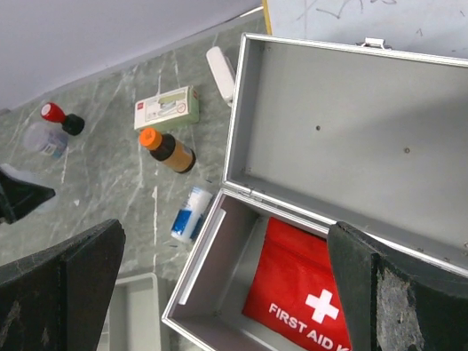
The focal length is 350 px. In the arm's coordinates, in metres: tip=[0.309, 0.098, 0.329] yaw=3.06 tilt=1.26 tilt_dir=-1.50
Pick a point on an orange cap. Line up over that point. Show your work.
Orange cap: pixel (149, 139)
Where the gripper would land: (345, 280)
Offset right in the image ≈ -0.234 m
Offset up in the image ≈ 0.191 m
Image right, in the arm's axes = (cos(yaw), sin(yaw)) = (cos(3.06), sin(3.06)) = (-0.997, 0.082)
Image up, in the arm's axes = (-sin(yaw), cos(yaw)) = (-0.082, -0.997)
Move = offset right * image right + offset up * image up = -0.234 * (-0.997, 0.082) + 0.191 * (-0.082, -0.997) = (0.218, -0.210) m
Goal = tip + move = (0.309, 0.098) + (0.218, -0.210) = (0.527, -0.112) m
Length of the move = sqrt(0.218^2 + (-0.210)^2) = 0.303 m
Already lined up (within 0.02 m)? 0.303 >= 0.02, so no
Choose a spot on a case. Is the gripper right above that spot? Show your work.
Case: pixel (368, 135)
Where the gripper would land: (345, 280)
Offset right in the image ≈ 0.052 m
Offset up in the image ≈ 0.121 m
Image right, in the arm's axes = (cos(yaw), sin(yaw)) = (cos(3.06), sin(3.06)) = (-0.997, 0.082)
Image up, in the arm's axes = (-sin(yaw), cos(yaw)) = (-0.082, -0.997)
Move = offset right * image right + offset up * image up = 0.052 * (-0.997, 0.082) + 0.121 * (-0.082, -0.997) = (-0.062, -0.116) m
Goal = tip + move = (0.309, 0.098) + (-0.062, -0.116) = (0.247, -0.018) m
Length of the move = sqrt((-0.062)^2 + (-0.116)^2) = 0.132 m
Lined up (within 0.02 m)? 0.132 >= 0.02, so no
